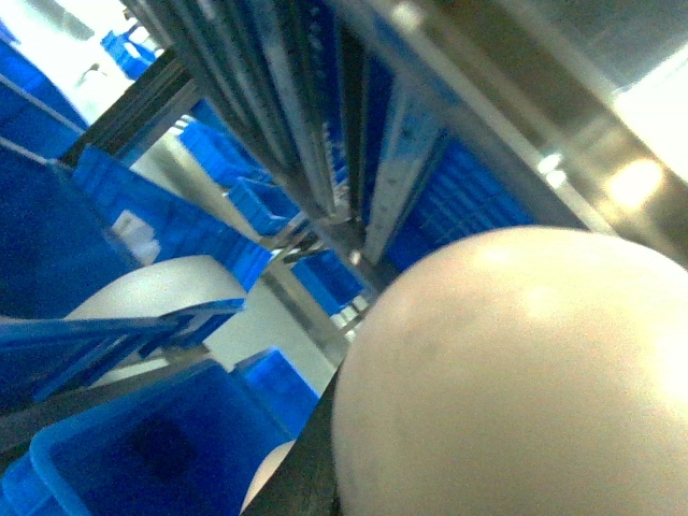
Distance from the spot at (546,369) to the spot at (490,318)? I need it in cm. Answer in a sentence.
Answer: The spot at (490,318) and the spot at (546,369) sit about 1.1 cm from each other.
how far apart the spot at (490,359) and the spot at (80,312)
I need it in cm. Answer in a sentence.
Answer: The 3D distance between the spot at (490,359) and the spot at (80,312) comes to 71.6 cm.
Measured from the camera, is the spot at (54,366) farther than the spot at (490,359)? True or false?
Answer: true
Find the depth of the spot at (80,312). I need it in cm. Answer in a sentence.
Answer: The distance between the lens and the spot at (80,312) is 63.5 cm.
In the actual world, the spot at (613,402) is how far from the spot at (54,366)? I need it in cm. Answer in a sentence.
Answer: The real-world distance between the spot at (613,402) and the spot at (54,366) is approximately 62.8 cm.
